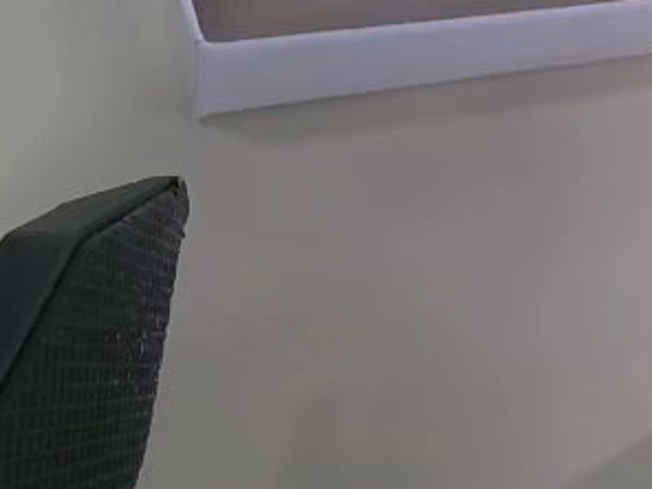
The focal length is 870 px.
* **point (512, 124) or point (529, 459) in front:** point (529, 459)
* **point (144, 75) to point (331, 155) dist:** 1.6 inches
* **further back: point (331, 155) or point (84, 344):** point (331, 155)
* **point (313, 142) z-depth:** 6.7 inches
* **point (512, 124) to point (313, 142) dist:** 1.7 inches
